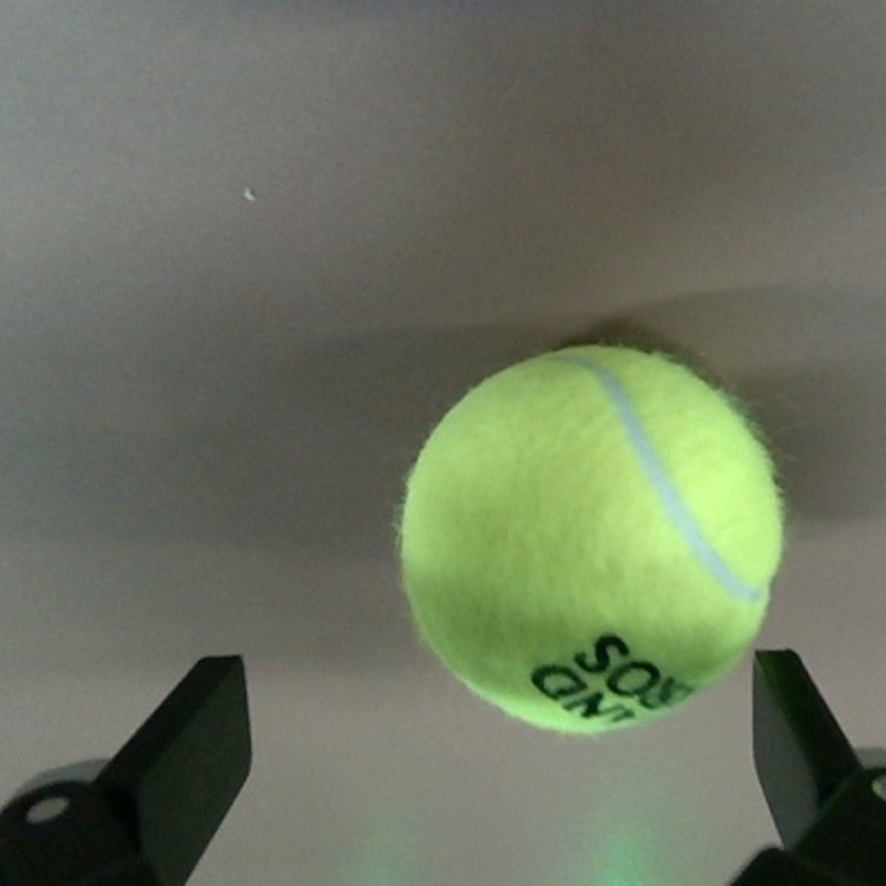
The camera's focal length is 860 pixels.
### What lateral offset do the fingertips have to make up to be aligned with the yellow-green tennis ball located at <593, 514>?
right: 0.6 inches

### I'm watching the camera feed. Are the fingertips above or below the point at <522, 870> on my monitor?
above

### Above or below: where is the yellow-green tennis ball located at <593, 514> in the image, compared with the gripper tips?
above

